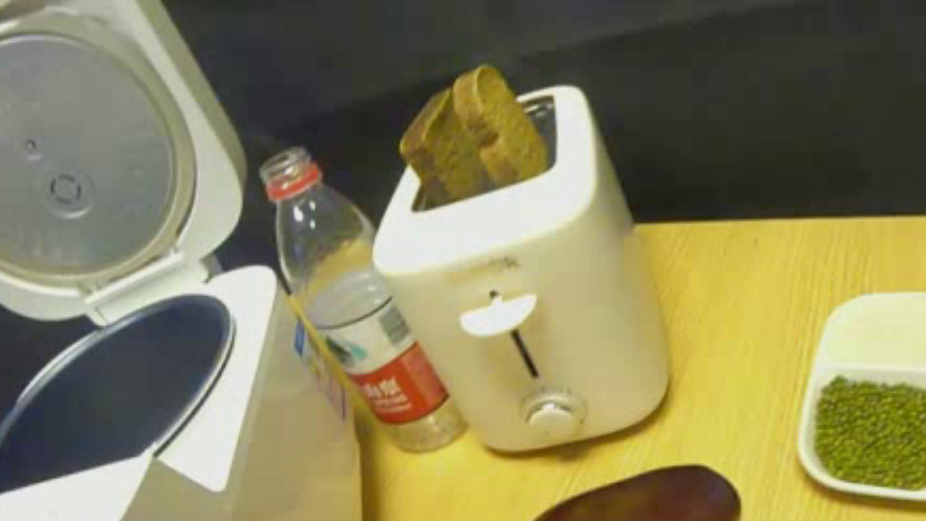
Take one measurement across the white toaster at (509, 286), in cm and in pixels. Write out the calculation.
Physical size ≈ 12.3 cm
Edge pixels: (411, 326), (632, 238)
Size in pixels = √((632 - 411)² + (326 - 238)²) = 238 px
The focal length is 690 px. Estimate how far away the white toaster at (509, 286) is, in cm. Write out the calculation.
Distance from the camera = focal length × physical size / size in pixels = 690 × 12.3 / 238 = 35.7 cm
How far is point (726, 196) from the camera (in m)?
0.605
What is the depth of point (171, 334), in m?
0.374
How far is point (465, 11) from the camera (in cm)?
56.7
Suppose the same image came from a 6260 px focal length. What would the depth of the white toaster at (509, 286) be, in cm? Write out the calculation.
Distance from the camera = focal length × physical size / size in pixels = 6260 × 12.3 / 238 = 323.5 cm
